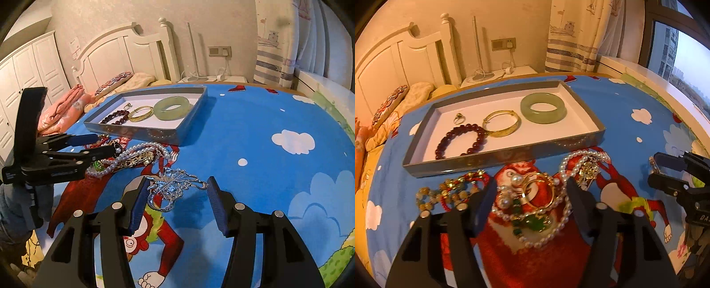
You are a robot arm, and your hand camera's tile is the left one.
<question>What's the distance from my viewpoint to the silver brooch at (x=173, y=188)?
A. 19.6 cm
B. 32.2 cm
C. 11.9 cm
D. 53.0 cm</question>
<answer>C</answer>
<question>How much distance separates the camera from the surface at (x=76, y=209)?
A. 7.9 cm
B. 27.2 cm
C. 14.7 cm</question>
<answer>C</answer>
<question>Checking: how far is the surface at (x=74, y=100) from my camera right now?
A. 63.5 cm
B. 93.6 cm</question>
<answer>B</answer>
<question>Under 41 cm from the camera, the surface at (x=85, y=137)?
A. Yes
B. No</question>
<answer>A</answer>
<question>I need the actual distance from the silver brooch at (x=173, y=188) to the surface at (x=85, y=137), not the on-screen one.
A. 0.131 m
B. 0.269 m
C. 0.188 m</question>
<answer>C</answer>
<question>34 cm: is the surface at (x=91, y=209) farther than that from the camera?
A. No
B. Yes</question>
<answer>A</answer>
